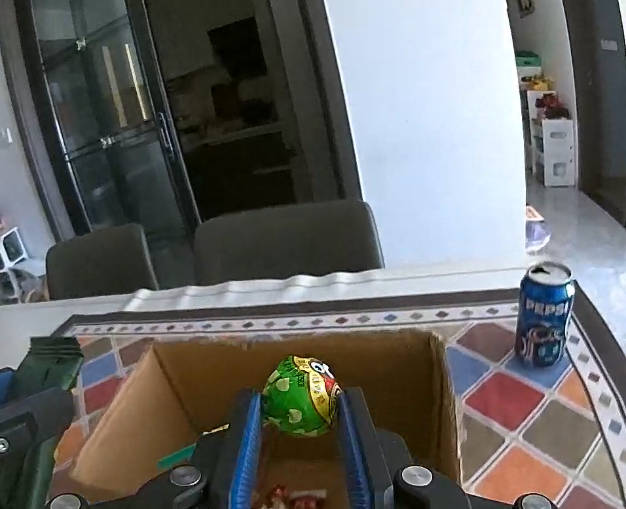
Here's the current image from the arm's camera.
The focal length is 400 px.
[request] Where along the depth axis is the lollipop at (302, 395), counting from the camera (metres)? No need to be exact. Number only.
[reply] 0.1
[request] the camera and the spot at pixel (2, 293) less than 4.3 m apart? Yes or no?
[reply] Yes
[request] Quick one: how much further out is the spot at pixel (220, 158) than the spot at pixel (234, 30) (metres)? No need to be exact. Number only.
[reply] 0.7
[request] Which lies at a shorter distance from the camera: the spot at pixel (453, 16) or the spot at pixel (290, 140)?
[reply] spot at pixel (453, 16)
[request] Tell me if the spot at pixel (306, 326) is beyond 1 m from the camera. Yes or no?
[reply] No
[request] Let me know the depth of the spot at pixel (428, 318). I need it in metres. No need to be exact. Number only.
[reply] 0.5
